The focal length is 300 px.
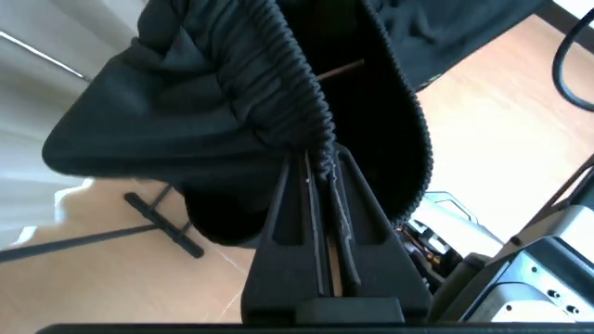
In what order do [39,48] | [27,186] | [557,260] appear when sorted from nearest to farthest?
[557,260]
[39,48]
[27,186]

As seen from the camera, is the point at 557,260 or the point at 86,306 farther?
the point at 86,306

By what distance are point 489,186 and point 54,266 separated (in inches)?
71.94

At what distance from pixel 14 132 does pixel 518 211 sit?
1.769m

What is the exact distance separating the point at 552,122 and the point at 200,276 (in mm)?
1585

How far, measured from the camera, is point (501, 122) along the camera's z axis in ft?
4.136

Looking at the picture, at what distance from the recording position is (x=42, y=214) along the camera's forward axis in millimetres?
1194

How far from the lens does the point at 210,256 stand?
4.042 feet

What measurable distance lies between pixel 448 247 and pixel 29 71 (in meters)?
1.330

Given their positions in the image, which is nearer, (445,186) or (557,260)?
(557,260)

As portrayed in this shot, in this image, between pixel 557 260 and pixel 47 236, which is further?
pixel 47 236

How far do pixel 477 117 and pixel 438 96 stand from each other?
0.596ft

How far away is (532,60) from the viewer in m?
1.283

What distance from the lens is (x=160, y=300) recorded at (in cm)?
121.9

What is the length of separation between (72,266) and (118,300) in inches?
9.49

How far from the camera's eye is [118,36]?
0.984 meters

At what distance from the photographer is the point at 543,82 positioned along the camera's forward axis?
4.169ft

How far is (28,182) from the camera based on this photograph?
41.43 inches

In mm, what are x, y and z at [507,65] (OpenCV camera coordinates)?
(913, -445, 1287)

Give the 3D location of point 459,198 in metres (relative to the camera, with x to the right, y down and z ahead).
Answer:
(0.677, 0.119, 1.236)

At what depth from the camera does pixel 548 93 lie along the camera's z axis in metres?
1.266

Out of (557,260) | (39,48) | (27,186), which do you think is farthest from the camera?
(27,186)

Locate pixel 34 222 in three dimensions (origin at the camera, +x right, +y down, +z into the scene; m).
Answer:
(-1.018, 0.208, 1.183)
